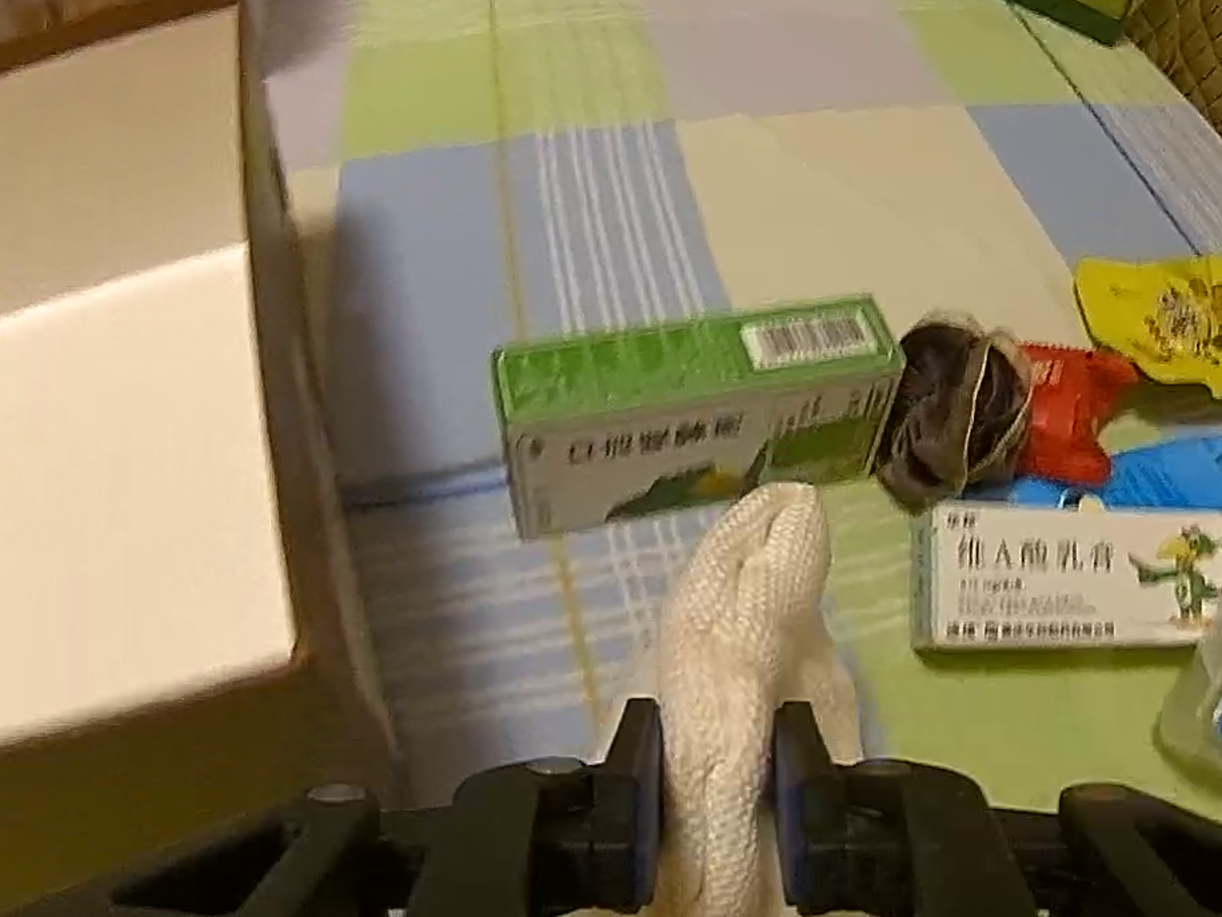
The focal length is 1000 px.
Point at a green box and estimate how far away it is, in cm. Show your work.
Pixel: (679, 414)
Edges: (505, 444), (897, 377)
Span in the image = sqrt((897 - 505)^2 + (444 - 377)^2) = 398 px
Actual span ≈ 10.9 cm
Distance from the camera = focal length * actual span / span in the image = 1000 * 10.9 / 398 = 27.4 cm
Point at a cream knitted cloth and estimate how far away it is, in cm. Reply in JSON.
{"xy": [746, 644], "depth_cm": 13.9}
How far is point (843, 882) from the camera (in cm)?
9.3
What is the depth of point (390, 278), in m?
0.341
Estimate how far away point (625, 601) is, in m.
0.280
